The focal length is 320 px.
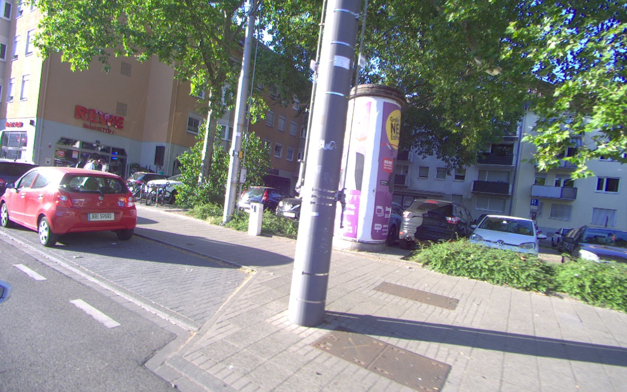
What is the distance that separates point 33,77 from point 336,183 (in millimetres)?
24779

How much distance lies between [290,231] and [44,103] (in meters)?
19.4

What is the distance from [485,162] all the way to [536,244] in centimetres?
2779

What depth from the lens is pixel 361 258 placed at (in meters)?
7.72

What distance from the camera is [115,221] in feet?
22.0

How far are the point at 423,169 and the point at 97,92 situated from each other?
31.6 meters

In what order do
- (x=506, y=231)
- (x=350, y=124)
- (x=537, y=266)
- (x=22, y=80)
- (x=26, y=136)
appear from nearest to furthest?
(x=350, y=124), (x=537, y=266), (x=506, y=231), (x=22, y=80), (x=26, y=136)

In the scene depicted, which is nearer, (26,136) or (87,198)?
(87,198)

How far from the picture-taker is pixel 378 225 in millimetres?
8200

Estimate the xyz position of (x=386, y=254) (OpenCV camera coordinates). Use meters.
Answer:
(1.80, 1.20, 8.15)

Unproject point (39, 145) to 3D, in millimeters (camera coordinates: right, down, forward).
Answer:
(-16589, -3410, 19392)

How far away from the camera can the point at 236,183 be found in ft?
34.0

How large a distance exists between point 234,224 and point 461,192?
30.9 meters

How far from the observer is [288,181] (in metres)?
36.8

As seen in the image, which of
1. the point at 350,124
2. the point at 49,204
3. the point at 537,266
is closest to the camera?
the point at 350,124

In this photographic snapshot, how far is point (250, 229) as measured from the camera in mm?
9374

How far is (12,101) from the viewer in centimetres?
2140

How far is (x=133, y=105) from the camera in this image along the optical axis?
23849 millimetres

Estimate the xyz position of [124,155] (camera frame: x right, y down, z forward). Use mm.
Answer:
(-15332, -3828, 25948)

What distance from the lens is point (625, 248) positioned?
294 inches

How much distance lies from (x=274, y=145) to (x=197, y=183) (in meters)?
19.6

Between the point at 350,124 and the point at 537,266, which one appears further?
the point at 537,266
